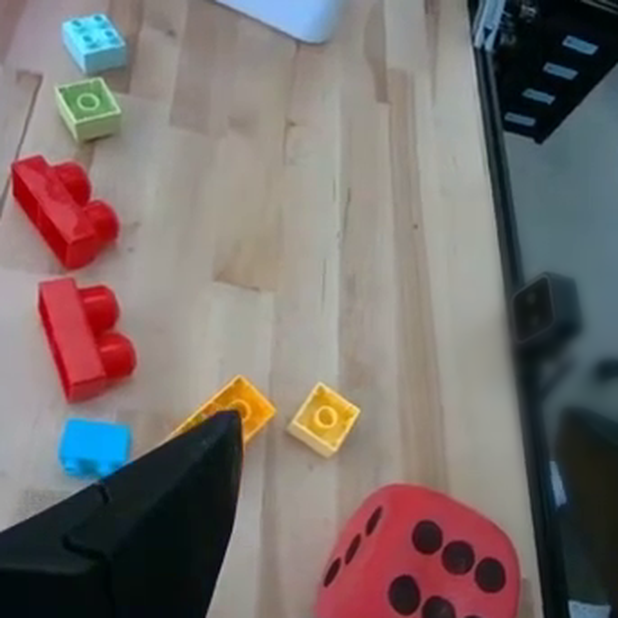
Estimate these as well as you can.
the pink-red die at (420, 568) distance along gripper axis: 0.127 m
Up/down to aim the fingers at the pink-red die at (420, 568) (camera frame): down
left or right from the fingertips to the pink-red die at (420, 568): right
